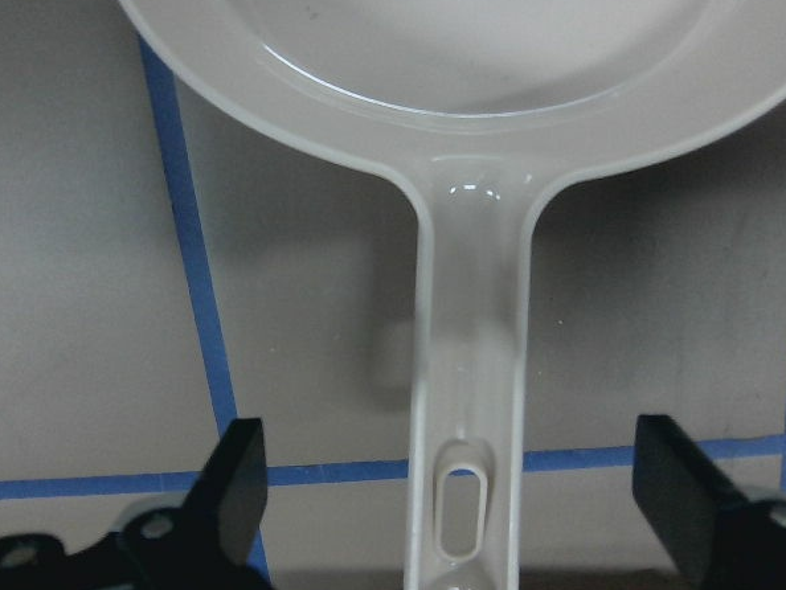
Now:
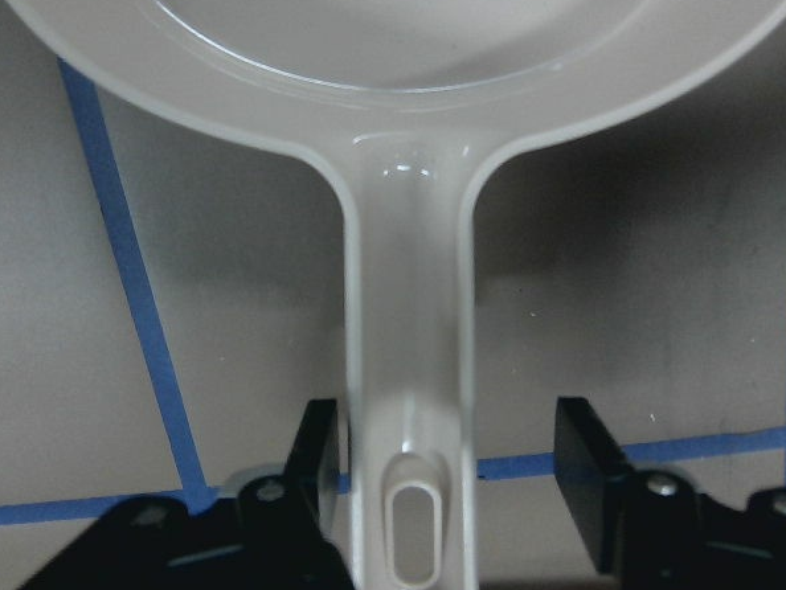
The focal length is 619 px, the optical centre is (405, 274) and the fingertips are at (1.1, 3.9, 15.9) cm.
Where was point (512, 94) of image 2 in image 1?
[562, 122]
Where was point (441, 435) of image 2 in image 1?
[490, 426]
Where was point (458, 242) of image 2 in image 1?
[518, 258]
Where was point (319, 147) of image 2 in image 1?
[397, 166]
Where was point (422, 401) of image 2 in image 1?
[475, 395]
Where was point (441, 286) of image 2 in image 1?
[500, 296]
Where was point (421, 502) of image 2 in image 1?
[469, 483]
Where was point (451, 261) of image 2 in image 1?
[511, 274]
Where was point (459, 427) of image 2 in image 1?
[509, 421]
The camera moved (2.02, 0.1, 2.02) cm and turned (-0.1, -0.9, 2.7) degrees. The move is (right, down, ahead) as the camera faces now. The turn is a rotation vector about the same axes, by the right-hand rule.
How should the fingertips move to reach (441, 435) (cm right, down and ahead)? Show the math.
Same point in image 1: (490, 426)
Lens distortion: small
Corrected for the turn = (490, 426) rotated by (0.1, 0.9, -2.7) degrees = (507, 421)
Disparity in x = 507 - 441 = 66 px
Pixels from centre = 507 - 405 = 102 px
Depth = (focal length · move right - pixels from centre · move ahead) / disparity = (619 · 2.02 - 102 · 2.02) / 66 = (1250.38 - 206.04) / 66 = 1044.34 / 66 = 15.8 cm
Right of the camera = (x - centre x) · depth / focal length = (441 - 405) · 15.8 / 619 = 0.9 cm
Down from the camera = (y - centre y) · depth / focal length = (435 - 274) · 15.8 / 619 = 4.1 cm
From the fingertips = (right, down, depth) - fingertips = (0.9, 4.1, 15.8) - (1.1, 3.9, 15.9) = (-0.2, 0.2, -0.1) cm
Between the fingers? yes
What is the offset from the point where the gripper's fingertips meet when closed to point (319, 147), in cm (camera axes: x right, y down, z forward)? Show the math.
Same point in image 1: (397, 166)
Lens distortion: small
Corrected for the turn = (397, 166) rotated by (0.1, 0.9, -2.7) degrees = (402, 165)
Disparity in x = 402 - 319 = 83 px
Pixels from centre = 402 - 405 = -3 px
Depth = (focal length · move right - pixels from centre · move ahead) / disparity = (619 · 2.02 - (-3) · 2.02) / 83 = (1250.38 - (-6.06)) / 83 = 1256.44 / 83 = 15.1 cm
Right of the camera = (x - centre x) · depth / focal length = (319 - 405) · 15.1 / 619 = -2.1 cm
Down from the camera = (y - centre y) · depth / focal length = (147 - 274) · 15.1 / 619 = -3.1 cm
From the fingertips = (right, down, depth) - fingertips = (-2.1, -3.1, 15.1) - (1.1, 3.9, 15.9) = (-3.2, -7.0, -0.8) cm
Between the fingers? no
